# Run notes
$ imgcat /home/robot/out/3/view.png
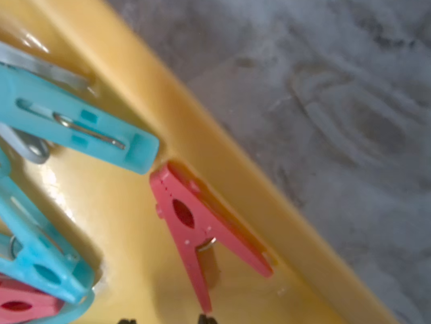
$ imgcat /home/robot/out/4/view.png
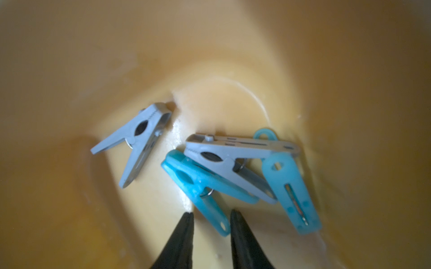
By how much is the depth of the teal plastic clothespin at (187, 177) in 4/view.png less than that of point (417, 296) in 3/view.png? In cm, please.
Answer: 4.7 cm
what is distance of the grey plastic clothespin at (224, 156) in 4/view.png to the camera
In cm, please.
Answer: 7.3 cm
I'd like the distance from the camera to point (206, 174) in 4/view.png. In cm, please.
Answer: 7.8 cm
